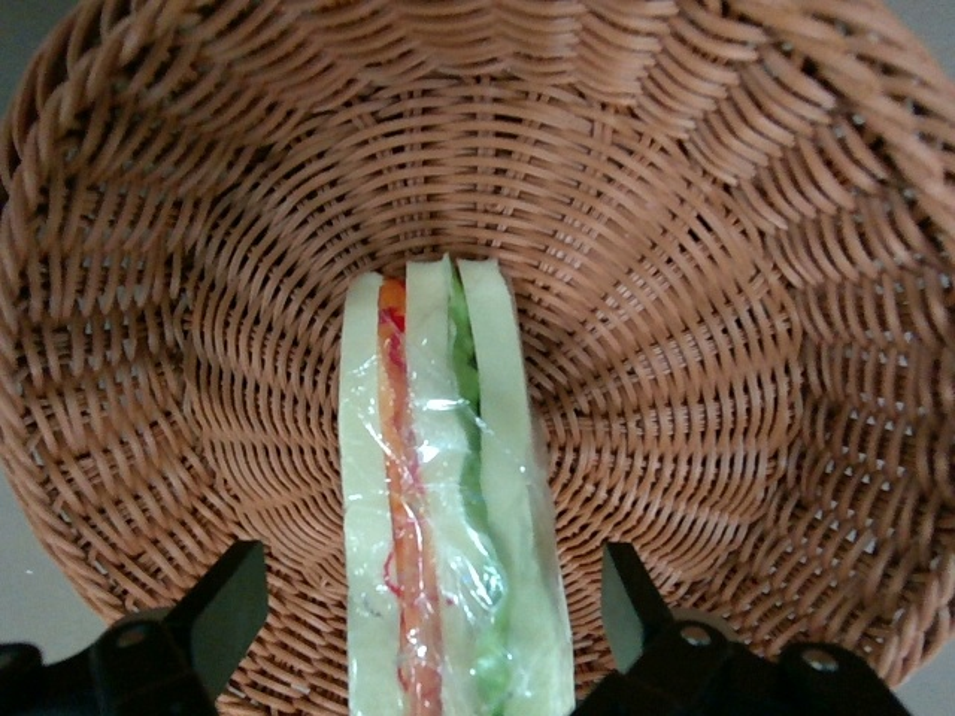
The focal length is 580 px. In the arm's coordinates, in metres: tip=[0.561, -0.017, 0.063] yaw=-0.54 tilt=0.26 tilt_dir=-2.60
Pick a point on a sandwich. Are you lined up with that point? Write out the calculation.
Sandwich: at (448, 509)
Going straight down, the gripper lands at: (438, 551)
Gap right in the image ≈ 0.006 m
Gap up in the image ≈ 0.027 m
Image right, in the arm's axes = (cos(yaw), sin(yaw)) = (cos(-0.54), sin(-0.54)) = (0.858, -0.514)
Image up, in the arm's axes = (-sin(yaw), cos(yaw)) = (0.514, 0.858)
Move = gap right × image right + gap up × image up = 0.006 × (0.858, -0.514) + 0.027 × (0.514, 0.858) = (0.019, 0.020) m
New position = tip + move = (0.561, -0.017) + (0.019, 0.020) = (0.580, 0.003) m
Distance to move = √(0.019² + 0.020²) = 0.028 m
Lined up (within 0.02 m)? 0.028 ≥ 0.02, so no
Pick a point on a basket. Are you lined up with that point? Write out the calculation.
Basket: at (716, 297)
Going straight down, the gripper lands at: (438, 551)
Gap right in the image ≈ 0.079 m
Gap up in the image ≈ 0.063 m
Image right, in the arm's axes = (cos(yaw), sin(yaw)) = (cos(-0.54), sin(-0.54)) = (0.858, -0.514)
Image up, in the arm's axes = (-sin(yaw), cos(yaw)) = (0.514, 0.858)
Move = gap right × image right + gap up × image up = 0.079 × (0.858, -0.514) + 0.063 × (0.514, 0.858) = (0.100, 0.013) m
New position = tip + move = (0.561, -0.017) + (0.100, 0.013) = (0.661, -0.004) m
Distance to move = √(0.100² + 0.013²) = 0.101 m
Lined up (within 0.02 m)? 0.101 ≥ 0.02, so no
